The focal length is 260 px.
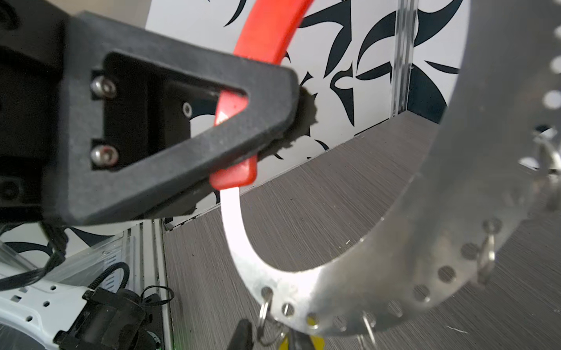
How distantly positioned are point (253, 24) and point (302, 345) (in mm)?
97

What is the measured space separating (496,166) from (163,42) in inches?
4.01

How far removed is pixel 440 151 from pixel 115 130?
102 mm

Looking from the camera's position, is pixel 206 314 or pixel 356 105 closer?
pixel 206 314

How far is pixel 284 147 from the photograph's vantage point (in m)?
0.092

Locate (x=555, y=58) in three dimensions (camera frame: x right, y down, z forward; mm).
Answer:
(62, -25, 63)

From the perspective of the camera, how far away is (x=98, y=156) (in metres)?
0.083

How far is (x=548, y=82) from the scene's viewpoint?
0.064 meters

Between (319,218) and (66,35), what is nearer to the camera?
(66,35)

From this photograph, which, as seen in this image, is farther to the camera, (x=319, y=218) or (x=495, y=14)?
(x=319, y=218)

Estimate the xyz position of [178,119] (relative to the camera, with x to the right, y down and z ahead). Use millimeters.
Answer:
(-46, -23, 117)

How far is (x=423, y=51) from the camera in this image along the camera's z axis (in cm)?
67.3

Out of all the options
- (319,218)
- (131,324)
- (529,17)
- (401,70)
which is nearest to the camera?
(529,17)

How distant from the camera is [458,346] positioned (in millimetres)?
341

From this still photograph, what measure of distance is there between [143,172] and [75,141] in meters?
0.025

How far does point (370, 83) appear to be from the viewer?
73.4cm

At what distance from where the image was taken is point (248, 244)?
88mm

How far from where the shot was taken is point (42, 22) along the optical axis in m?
0.081

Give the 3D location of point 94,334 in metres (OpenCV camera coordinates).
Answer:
(-0.218, 0.175, 0.296)

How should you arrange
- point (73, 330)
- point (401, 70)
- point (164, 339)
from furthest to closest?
point (401, 70), point (164, 339), point (73, 330)

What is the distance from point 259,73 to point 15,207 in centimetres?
8.9

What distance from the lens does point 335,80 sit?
68.4 cm

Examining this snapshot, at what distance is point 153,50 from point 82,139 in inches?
1.40
